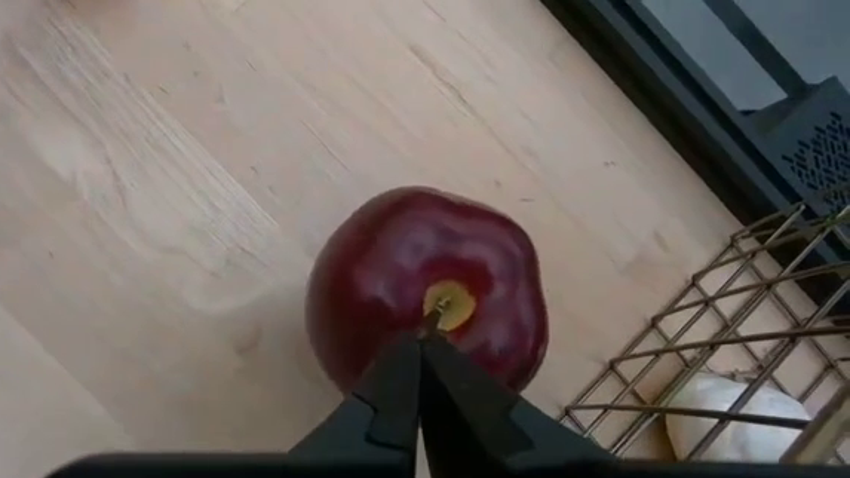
tool-frame planar TCP move to the dark red apple at x=405, y=275: 0.4 centimetres left, 1.2 centimetres up
tool-frame planar TCP move to the white garlic at x=711, y=397: 12.0 centimetres right, 5.7 centimetres down
tool-frame planar TCP move to the stem at x=448, y=309: 0.7 centimetres right, 0.4 centimetres up
